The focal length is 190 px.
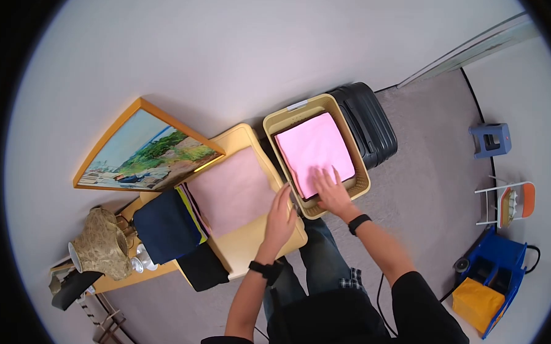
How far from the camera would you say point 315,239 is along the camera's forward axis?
850mm

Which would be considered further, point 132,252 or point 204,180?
point 132,252

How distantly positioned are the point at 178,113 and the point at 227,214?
37.2 centimetres

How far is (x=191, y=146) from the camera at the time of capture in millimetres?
460

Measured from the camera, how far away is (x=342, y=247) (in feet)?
4.06

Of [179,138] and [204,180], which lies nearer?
[179,138]

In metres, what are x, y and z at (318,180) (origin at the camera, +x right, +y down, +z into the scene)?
(0.126, 0.025, 0.545)

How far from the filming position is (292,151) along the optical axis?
60.6 cm

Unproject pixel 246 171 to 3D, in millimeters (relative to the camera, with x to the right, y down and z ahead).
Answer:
(-95, -1, 611)

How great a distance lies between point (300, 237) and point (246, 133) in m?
0.41

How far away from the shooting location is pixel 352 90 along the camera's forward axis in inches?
25.71

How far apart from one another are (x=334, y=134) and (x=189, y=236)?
574mm

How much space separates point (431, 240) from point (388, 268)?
5.217 ft

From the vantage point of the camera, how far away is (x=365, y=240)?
1.268 ft

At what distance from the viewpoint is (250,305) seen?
1.056 ft

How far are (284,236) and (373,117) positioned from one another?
544 millimetres

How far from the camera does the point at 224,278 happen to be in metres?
0.63

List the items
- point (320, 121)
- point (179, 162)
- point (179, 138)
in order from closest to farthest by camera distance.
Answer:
point (179, 138), point (179, 162), point (320, 121)

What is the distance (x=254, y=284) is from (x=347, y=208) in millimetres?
308

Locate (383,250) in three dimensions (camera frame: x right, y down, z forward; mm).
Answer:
(219, 162, 318)

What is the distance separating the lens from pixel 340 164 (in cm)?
61.2

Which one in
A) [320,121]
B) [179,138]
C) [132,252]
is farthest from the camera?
[132,252]

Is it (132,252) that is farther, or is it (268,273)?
(132,252)
